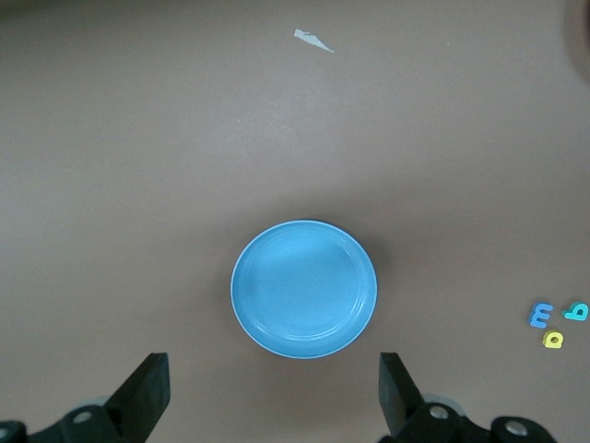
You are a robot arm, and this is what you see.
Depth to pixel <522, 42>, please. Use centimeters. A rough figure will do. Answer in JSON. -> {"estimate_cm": 45}
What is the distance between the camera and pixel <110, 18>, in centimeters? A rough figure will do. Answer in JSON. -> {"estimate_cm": 45}
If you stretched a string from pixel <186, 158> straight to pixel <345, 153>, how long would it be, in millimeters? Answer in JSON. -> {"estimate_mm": 212}
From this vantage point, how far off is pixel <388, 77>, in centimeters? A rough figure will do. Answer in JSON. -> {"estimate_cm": 46}
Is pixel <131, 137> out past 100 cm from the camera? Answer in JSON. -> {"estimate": false}
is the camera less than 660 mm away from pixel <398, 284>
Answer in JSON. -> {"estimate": true}
